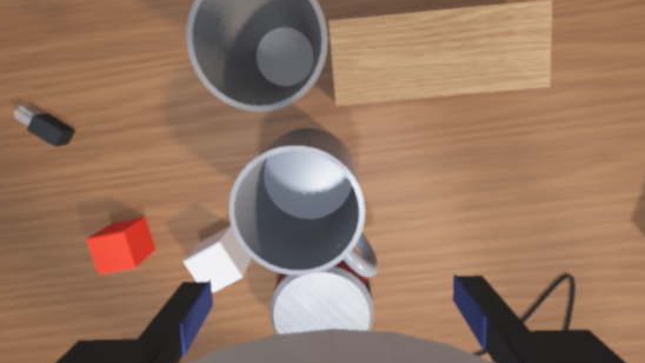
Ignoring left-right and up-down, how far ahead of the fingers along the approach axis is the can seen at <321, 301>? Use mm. about 139 millimetres
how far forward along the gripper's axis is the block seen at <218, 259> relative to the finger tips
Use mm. about 140 millimetres
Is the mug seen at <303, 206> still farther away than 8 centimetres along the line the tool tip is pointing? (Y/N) Y
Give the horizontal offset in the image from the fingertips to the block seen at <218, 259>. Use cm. 8.8 centimetres left
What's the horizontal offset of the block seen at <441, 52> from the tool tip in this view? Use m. 0.074 metres right
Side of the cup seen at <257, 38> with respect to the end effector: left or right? left
